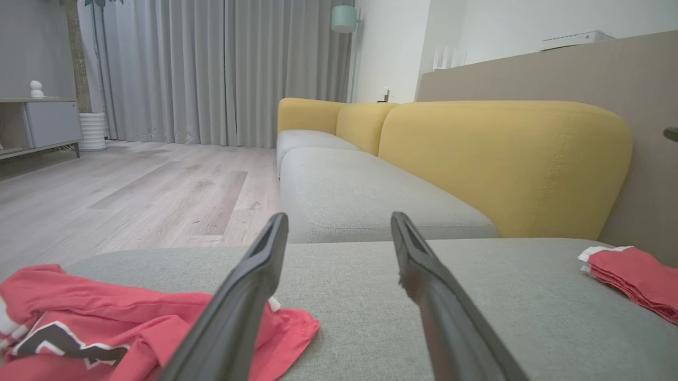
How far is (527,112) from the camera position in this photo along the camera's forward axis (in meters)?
0.72

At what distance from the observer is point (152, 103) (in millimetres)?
3053

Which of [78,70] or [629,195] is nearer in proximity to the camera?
[629,195]

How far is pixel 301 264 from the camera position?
359 mm

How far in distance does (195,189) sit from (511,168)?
1750 mm

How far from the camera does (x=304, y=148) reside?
4.906ft

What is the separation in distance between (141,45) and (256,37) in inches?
51.67

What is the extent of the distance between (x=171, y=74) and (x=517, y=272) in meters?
3.84

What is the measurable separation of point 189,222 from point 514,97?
1590 mm

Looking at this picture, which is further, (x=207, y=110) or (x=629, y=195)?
(x=207, y=110)

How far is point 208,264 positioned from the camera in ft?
1.15

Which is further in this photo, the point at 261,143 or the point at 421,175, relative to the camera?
the point at 261,143

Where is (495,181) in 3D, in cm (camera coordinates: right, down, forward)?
(47.4, -6.3, 77.8)

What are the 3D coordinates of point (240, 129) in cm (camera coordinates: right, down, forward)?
(-131.7, -96.0, 341.6)

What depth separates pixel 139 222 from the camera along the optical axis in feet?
3.95

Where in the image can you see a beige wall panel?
(651, 133)

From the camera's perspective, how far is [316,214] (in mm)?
637

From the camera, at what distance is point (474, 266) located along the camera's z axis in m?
0.38
